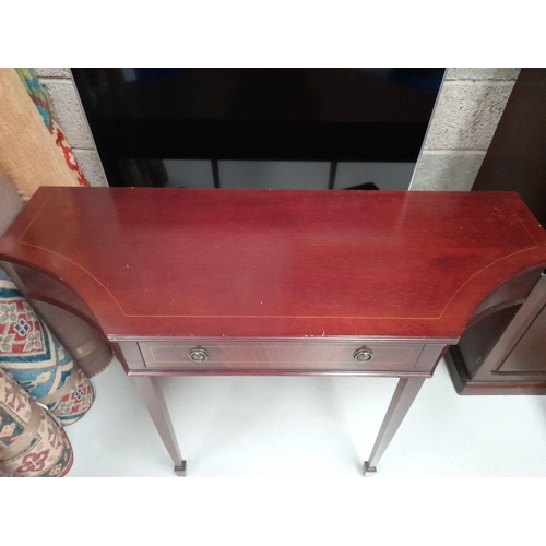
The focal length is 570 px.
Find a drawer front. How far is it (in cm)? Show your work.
Location: (281, 355)
Opposite edges: (141, 351), (418, 355)
Span in pixels = sqrt((418 - 141)^2 + (355 - 351)^2) = 277 px
True span: about 59.3 cm
Distance from the camera = focal length * true span / span in pixels = 570 * 59.3 / 277 = 122.0 cm
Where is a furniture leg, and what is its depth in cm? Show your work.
Location: (393, 418)
Opposite edges: (365, 475), (414, 378)
Span in pixels = sqrt((414 - 365)^2 + (475 - 378)^2) = 109 px
True span: about 26.3 cm
Distance from the camera = focal length * true span / span in pixels = 570 * 26.3 / 109 = 137.5 cm
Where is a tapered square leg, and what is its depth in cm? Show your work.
Location: (161, 418)
Opposite edges: (144, 377), (184, 475)
Span in pixels = sqrt((184 - 144)^2 + (475 - 377)^2) = 106 px
True span: about 25.6 cm
Distance from the camera = focal length * true span / span in pixels = 570 * 25.6 / 106 = 137.7 cm
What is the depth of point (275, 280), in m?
1.247
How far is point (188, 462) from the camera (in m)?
1.626
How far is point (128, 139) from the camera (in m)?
1.569
